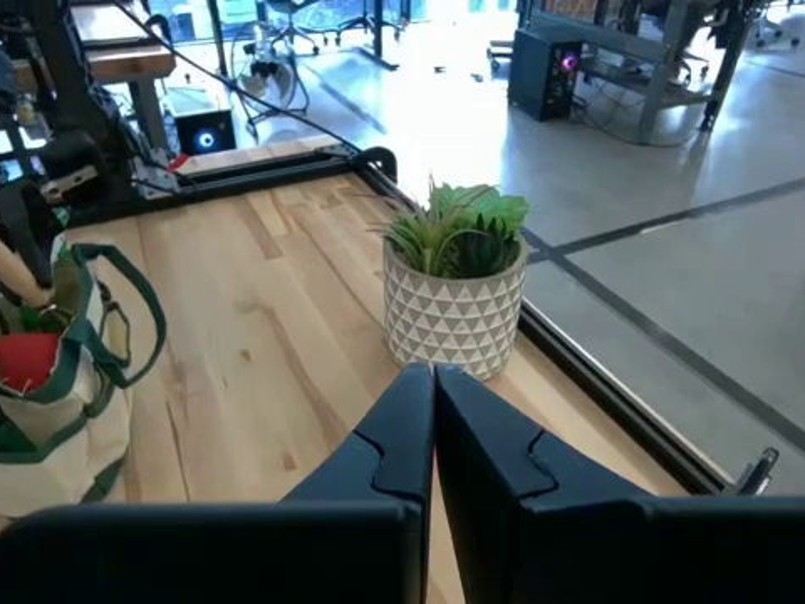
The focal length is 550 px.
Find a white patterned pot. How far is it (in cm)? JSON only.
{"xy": [450, 316], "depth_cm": 46.5}
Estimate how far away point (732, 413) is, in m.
1.609
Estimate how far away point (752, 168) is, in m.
2.973
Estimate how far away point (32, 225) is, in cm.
39.0
